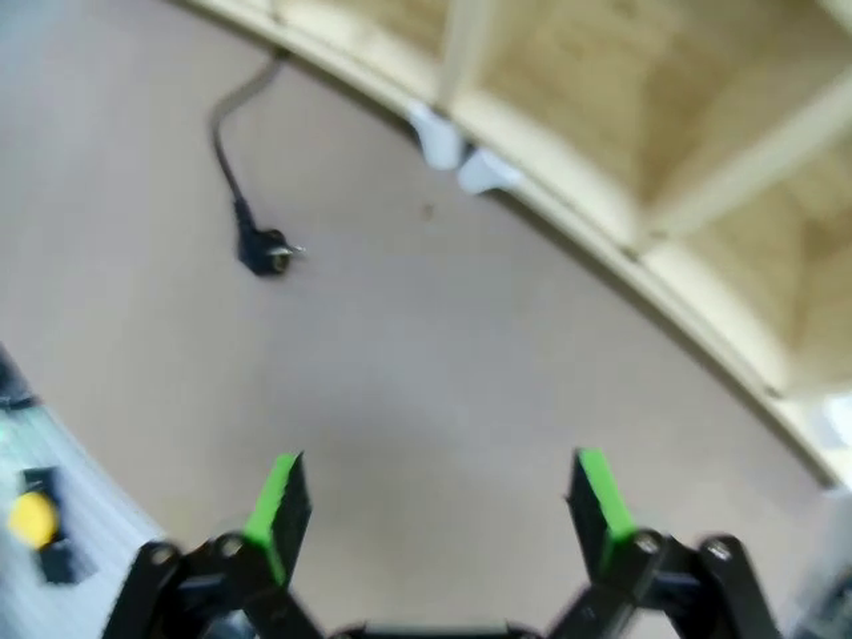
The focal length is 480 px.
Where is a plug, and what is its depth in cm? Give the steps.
Pixel: (264, 252)
Endpoints: (239, 259), (264, 229)
Span in pixels = √((264 − 239)² + (259 − 229)²) = 39 px
Physical span ≈ 3.1 cm
Distance from the camera = focal length × physical span / span in pixels = 480 × 3.1 / 39 = 38.2 cm
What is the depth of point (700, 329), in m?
0.367
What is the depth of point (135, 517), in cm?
45.1
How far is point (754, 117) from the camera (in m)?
0.229
